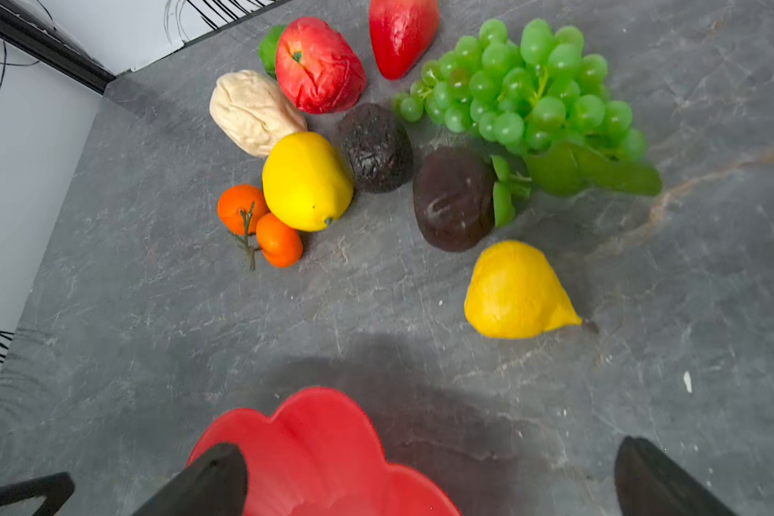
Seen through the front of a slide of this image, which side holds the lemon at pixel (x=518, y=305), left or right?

Right.

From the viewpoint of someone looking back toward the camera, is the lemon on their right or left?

Left.

